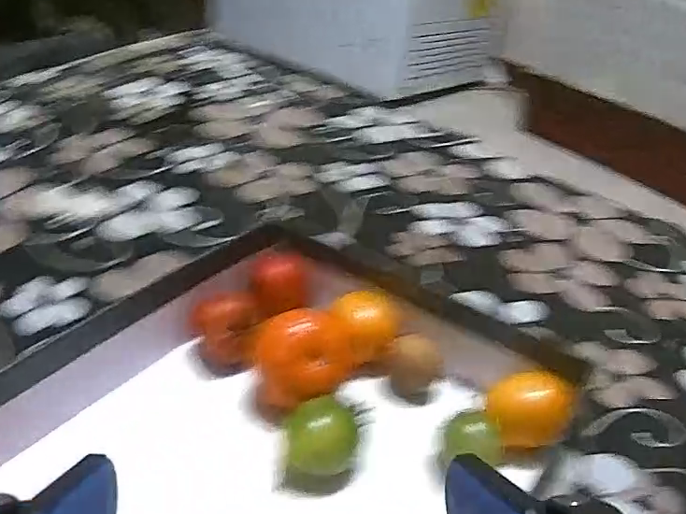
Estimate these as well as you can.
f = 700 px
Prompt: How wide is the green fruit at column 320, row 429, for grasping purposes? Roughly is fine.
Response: 3 cm

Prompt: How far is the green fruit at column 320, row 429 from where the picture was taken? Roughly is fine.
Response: 25 cm

